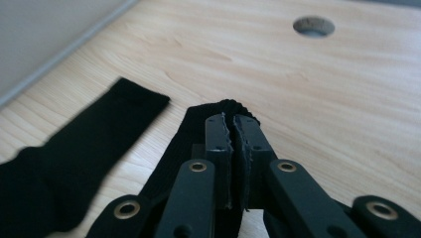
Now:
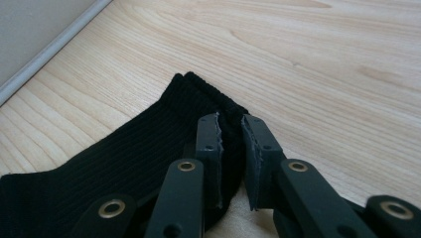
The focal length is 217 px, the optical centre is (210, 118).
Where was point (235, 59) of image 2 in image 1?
[165, 92]
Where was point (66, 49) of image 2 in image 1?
[43, 78]
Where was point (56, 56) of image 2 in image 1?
[34, 83]
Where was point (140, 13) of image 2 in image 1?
[104, 54]
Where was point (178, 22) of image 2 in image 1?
[131, 63]
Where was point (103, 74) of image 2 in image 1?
[72, 99]
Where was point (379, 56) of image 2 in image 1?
[250, 93]
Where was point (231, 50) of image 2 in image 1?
[164, 85]
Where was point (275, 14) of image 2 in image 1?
[197, 62]
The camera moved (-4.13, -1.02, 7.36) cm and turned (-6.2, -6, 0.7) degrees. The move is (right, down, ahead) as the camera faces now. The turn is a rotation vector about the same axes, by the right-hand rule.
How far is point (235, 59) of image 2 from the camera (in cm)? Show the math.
Match in image 1: (165, 92)
Lens distortion: small
Corrected for the turn = (165, 92) rotated by (6.2, 6, -0.7) degrees = (187, 69)
Shift in x = 187 - 235 = -48 px
Pixels from centre = 187 - 210 = -23 px
Depth = (focal length × move right - pixels from centre × move ahead) / shift = (217 × (-4.13) - (-23) × 7.36) / (-48) = (-896.21 - (-169.28)) / (-48) = -726.93 / (-48) = 15.1 cm
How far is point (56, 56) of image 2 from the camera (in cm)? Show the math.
Match in image 1: (34, 83)
Lens distortion: small
Corrected for the turn = (34, 83) rotated by (6.2, 6, -0.7) degrees = (65, 64)
Shift in x = 65 - 56 = 9 px, too small to triangulate
Depth by eye ≈ 19.6 cm
